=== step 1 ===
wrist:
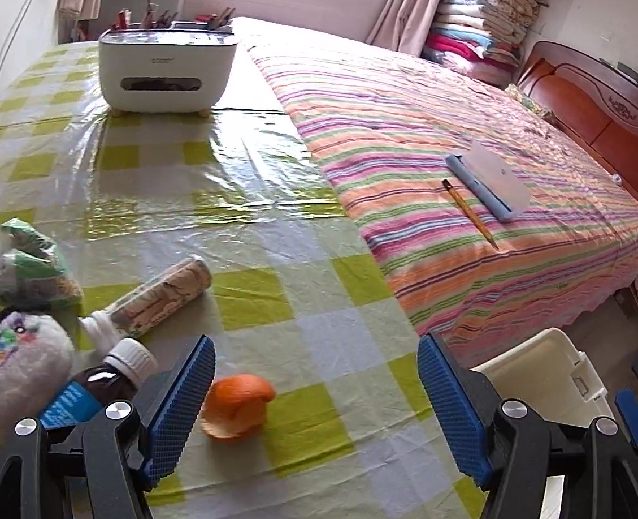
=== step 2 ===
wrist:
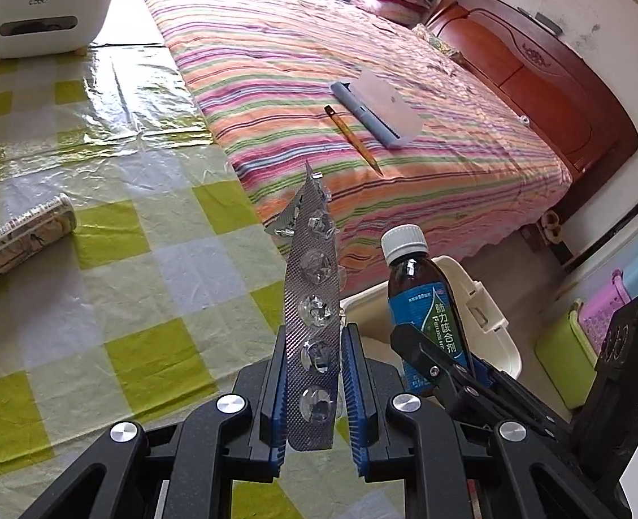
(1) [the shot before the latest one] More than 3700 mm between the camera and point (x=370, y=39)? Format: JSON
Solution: {"result": false}
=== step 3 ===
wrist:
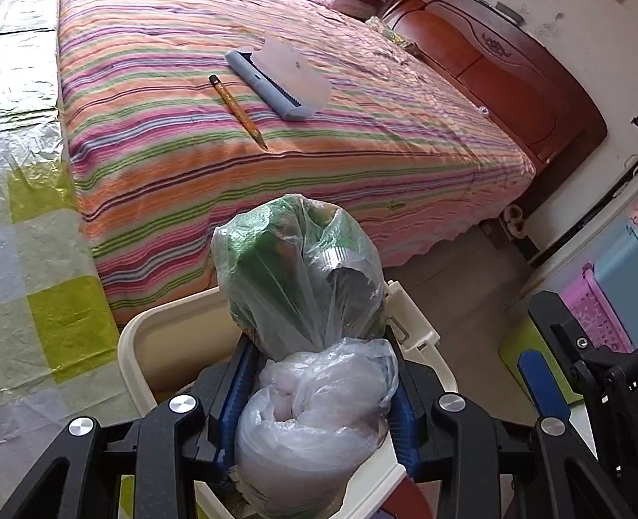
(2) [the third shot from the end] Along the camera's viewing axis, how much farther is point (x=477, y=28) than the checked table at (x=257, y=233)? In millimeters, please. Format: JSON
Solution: {"result_mm": 1610}
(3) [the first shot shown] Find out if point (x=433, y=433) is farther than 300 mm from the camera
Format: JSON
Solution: {"result": false}
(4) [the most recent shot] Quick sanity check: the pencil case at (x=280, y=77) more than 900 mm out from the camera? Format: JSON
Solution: {"result": false}
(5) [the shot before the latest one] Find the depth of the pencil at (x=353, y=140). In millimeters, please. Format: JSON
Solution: {"result_mm": 453}
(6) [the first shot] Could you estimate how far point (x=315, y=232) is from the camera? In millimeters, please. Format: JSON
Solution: {"result_mm": 352}
